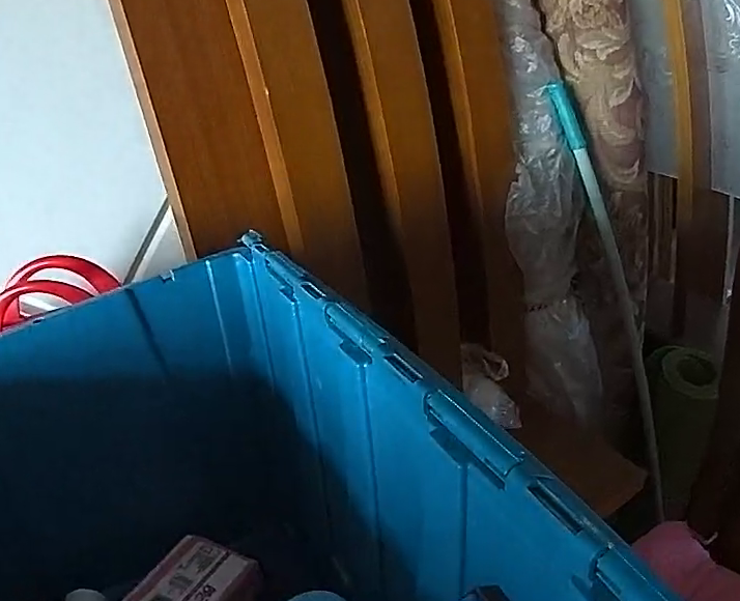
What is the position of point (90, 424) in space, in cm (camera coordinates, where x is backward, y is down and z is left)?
(-51.8, 10.7, 24.6)

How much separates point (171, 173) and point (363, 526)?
483 millimetres

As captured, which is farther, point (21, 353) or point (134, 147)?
point (134, 147)

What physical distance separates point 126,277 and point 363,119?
380mm

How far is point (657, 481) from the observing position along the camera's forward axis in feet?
3.642

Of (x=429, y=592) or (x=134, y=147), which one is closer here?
(x=429, y=592)

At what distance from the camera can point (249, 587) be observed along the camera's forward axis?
1.707ft

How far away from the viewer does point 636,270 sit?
42.83 inches

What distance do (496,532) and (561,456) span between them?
0.835 metres

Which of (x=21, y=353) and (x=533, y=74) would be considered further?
(x=533, y=74)

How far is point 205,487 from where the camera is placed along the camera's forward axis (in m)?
0.582

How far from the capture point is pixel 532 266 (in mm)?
1015

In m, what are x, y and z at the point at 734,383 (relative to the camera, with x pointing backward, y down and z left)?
(-0.867, 0.097, -0.573)

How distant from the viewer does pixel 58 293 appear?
0.610 meters

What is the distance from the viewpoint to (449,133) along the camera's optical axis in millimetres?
889

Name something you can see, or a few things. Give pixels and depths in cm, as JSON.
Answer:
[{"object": "blue crate", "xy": [115, 439], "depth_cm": 53.2}]

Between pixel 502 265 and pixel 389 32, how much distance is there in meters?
0.396

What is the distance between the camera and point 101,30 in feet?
2.330
